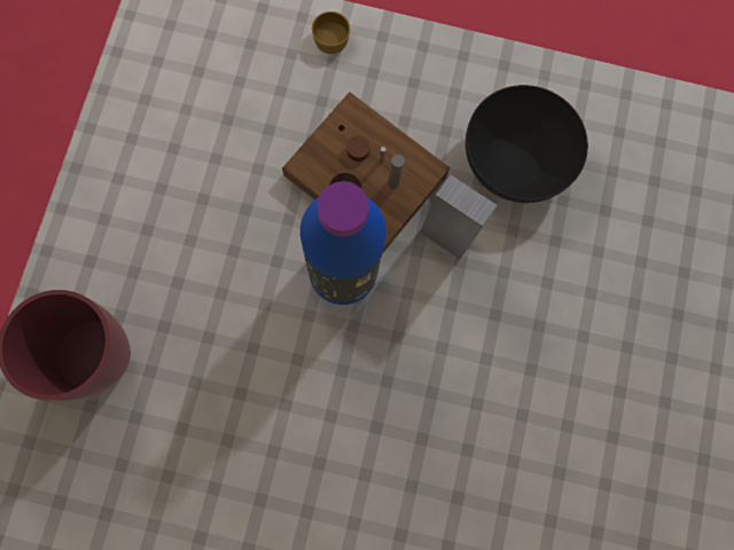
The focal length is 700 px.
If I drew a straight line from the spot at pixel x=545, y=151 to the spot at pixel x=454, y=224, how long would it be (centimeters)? 14.3
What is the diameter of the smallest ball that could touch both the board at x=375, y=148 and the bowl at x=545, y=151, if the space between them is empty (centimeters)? 1.6
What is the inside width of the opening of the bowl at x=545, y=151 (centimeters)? 9.8
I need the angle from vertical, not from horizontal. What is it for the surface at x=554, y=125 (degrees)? 40
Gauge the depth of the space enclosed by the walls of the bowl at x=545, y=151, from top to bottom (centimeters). 3.8
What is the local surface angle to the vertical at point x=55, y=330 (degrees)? 11
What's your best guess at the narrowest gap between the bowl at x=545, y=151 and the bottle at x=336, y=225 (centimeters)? 10.2
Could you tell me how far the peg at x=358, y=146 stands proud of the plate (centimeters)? 0.9
